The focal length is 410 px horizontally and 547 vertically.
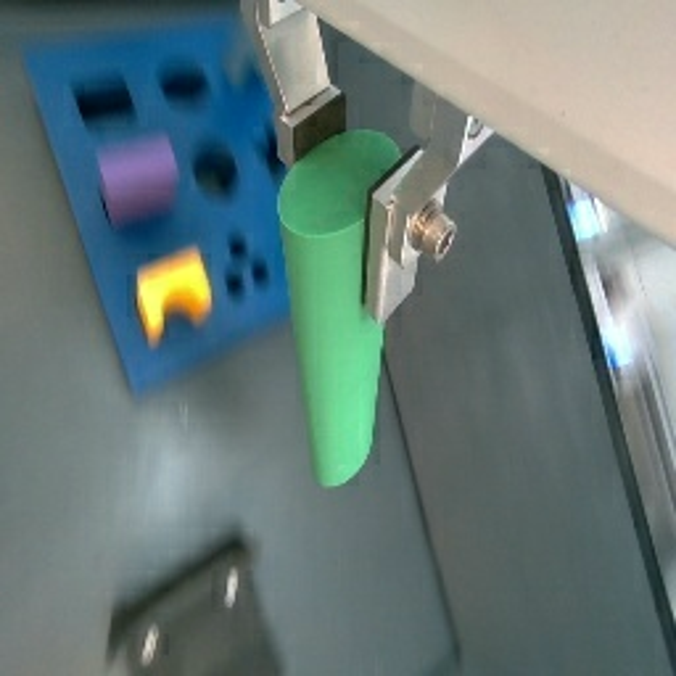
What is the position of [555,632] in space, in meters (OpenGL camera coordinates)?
(0.250, -0.245, -0.452)

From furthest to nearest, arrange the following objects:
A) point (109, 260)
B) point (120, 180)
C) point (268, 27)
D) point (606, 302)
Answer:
point (606, 302) > point (109, 260) > point (120, 180) > point (268, 27)

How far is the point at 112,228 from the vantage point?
1.123 feet

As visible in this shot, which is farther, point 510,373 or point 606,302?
point 606,302

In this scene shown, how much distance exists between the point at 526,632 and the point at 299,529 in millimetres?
277

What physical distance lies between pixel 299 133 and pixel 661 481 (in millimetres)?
936

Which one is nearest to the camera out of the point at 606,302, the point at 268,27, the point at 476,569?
the point at 268,27

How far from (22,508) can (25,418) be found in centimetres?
5.5

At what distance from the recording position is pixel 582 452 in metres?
0.429

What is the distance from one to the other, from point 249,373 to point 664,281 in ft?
1.632

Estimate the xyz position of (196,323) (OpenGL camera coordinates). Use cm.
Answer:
(-11.8, 0.9, -36.4)

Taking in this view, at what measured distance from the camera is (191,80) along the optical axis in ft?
1.323

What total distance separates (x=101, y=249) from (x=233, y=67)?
175 millimetres

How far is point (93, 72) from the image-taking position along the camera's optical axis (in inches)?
13.74

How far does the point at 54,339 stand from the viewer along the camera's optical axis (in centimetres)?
35.7

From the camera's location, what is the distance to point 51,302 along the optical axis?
359 mm

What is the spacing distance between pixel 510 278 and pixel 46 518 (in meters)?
0.469

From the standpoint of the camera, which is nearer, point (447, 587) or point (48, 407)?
point (48, 407)

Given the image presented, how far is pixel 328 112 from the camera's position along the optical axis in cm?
13.7

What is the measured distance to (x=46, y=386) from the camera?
0.350 metres

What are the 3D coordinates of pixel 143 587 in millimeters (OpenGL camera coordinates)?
(-166, -167, -365)

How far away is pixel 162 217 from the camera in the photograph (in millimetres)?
361

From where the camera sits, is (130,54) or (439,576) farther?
(439,576)
